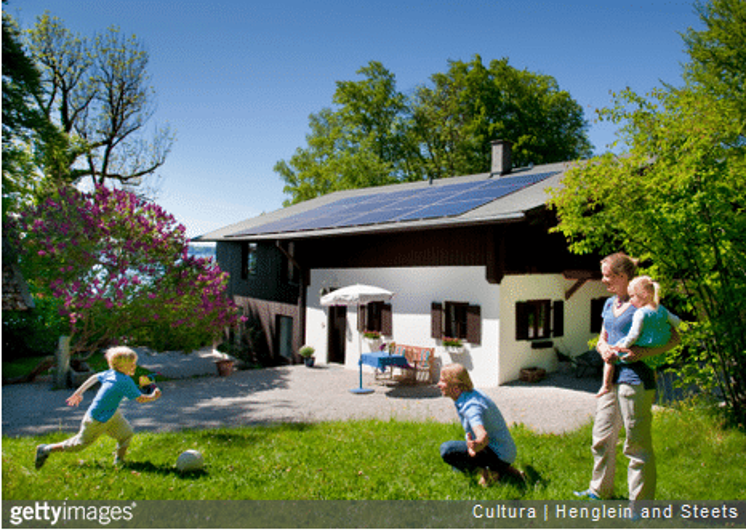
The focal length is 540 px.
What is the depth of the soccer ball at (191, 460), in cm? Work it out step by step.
Opposite edges: (175, 461), (204, 461)
Physical span: about 28.6 cm
Span in pixels = 204 - 175 = 29 px
Distance = focal length * physical span / span in pixels = 540 * 28.6 / 29 = 532.6 cm
